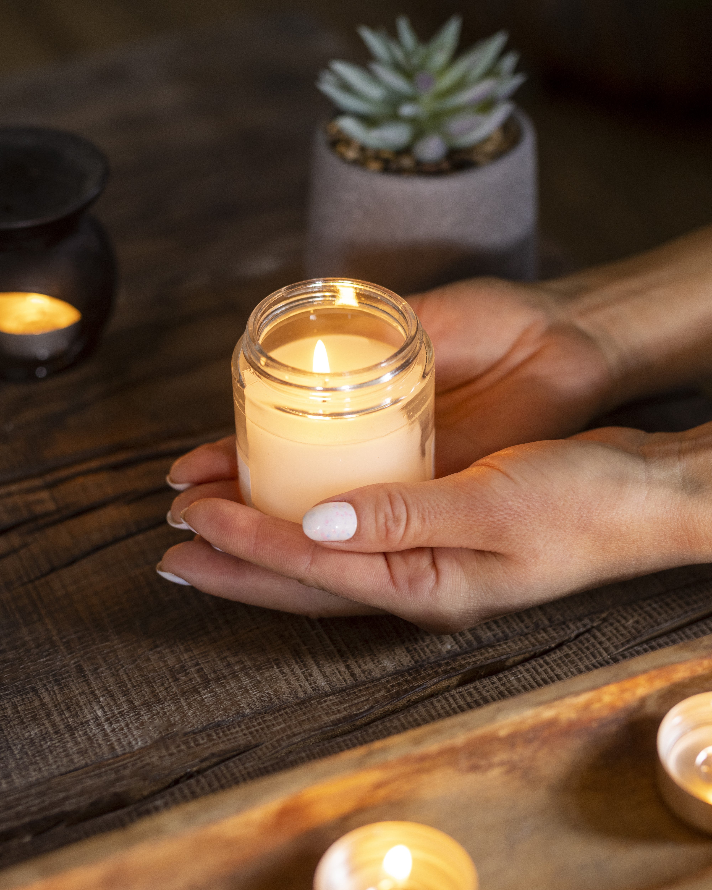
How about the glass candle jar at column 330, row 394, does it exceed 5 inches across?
no
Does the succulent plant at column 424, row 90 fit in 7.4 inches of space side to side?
yes
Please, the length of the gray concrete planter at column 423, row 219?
That's around 3.7 inches.
